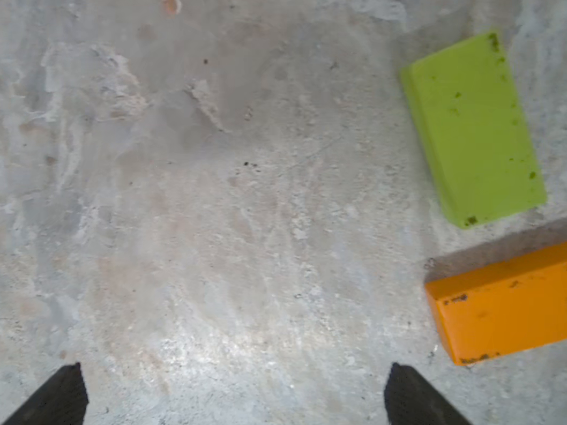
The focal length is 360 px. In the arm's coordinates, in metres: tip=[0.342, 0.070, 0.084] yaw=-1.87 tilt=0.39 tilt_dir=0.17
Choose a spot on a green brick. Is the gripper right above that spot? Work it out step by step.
Green brick: at (472, 129)
Spot straight below the gripper: (258, 279)
Gap right in the image ≈ 0.078 m
Gap up in the image ≈ 0.063 m
Image right, in the arm's axes = (cos(yaw), sin(yaw)) = (cos(-1.87), sin(-1.87)) = (-0.295, -0.956)
Image up, in the arm's axes = (-sin(yaw), cos(yaw)) = (0.956, -0.295)
Move = gap right × image right + gap up × image up = 0.078 × (-0.295, -0.956) + 0.063 × (0.956, -0.295) = (0.037, -0.093) m
Target = tip + move = (0.342, 0.070) + (0.037, -0.093) = (0.379, -0.023) m
Length of the move = √(0.037² + (-0.093)²) = 0.100 m
Lined up (within 0.02 m)? 0.100 ≥ 0.02, so no
